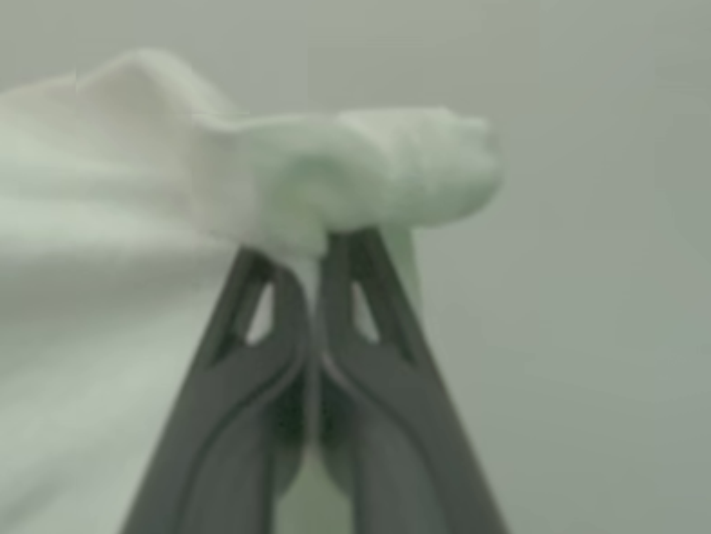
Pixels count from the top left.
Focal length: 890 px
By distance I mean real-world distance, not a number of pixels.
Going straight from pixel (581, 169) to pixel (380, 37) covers 126 millimetres.
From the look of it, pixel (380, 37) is 456 millimetres from the camera.
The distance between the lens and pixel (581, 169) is 465 millimetres.
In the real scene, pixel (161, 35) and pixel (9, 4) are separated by 86 millimetres, point to point.
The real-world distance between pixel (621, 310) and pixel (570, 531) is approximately 125 millimetres.
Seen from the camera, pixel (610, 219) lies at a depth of 470 millimetres.
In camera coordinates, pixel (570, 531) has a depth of 502 millimetres.
